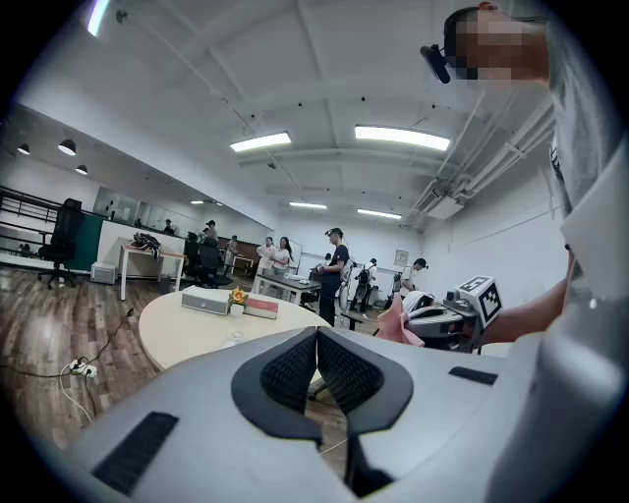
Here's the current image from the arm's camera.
Query: Which is further into the scene, pixel [394, 248] or pixel [365, 119]?
Result: pixel [394, 248]
Query: Pixel [330, 315] is how far from the camera? Give it in meters. No need to be exact. Leave out the unit.
Result: 2.2
Query: What's the depth of pixel [325, 144] in this frame? Give it in meters. No need to be exact. Leave out the unit.
Result: 2.8
Query: How far away does pixel [309, 244] sit from the point where this was shot? Give it in meters. No need to be exact. Leave out the unit.
Result: 5.7
Query: Taking depth into account, what's the distance between pixel [309, 244] and pixel [330, 315]? Give it in meters. No need to be exact. Leave out the unit.
Result: 3.8
Query: Now determine: pixel [429, 244] or pixel [437, 346], which is farther from the camera?
Result: pixel [429, 244]
Query: Quick check: how far is pixel [325, 144] from pixel [429, 244]? Give it in meters. No need to be exact. Leave out the unit.
Result: 4.1
